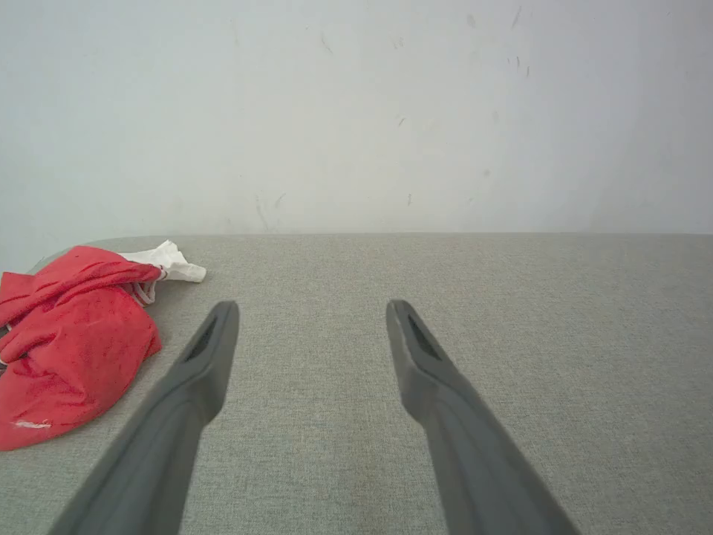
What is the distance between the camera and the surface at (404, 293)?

369 millimeters

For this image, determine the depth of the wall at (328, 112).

575 millimeters

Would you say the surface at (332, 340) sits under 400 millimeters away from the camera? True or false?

True

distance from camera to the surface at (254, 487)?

208 millimeters

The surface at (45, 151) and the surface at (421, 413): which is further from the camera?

The surface at (45, 151)

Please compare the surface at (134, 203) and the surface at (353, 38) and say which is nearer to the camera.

The surface at (353, 38)

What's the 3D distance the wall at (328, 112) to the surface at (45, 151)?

482 millimeters

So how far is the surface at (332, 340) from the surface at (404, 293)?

99 millimeters

